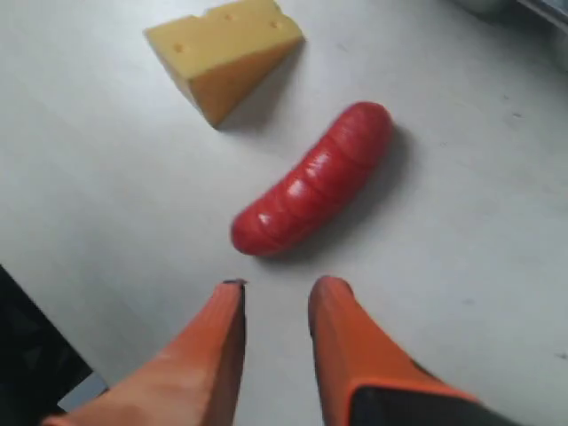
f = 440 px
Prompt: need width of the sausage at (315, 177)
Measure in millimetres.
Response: approx. 28 millimetres

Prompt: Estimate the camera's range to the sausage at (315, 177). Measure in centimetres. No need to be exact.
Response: approx. 19 centimetres

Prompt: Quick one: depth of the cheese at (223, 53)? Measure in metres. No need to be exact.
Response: approx. 0.20 metres

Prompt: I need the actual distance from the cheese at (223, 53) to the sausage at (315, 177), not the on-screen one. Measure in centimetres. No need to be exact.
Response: approx. 7 centimetres

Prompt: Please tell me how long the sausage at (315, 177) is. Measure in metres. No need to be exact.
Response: approx. 0.09 metres

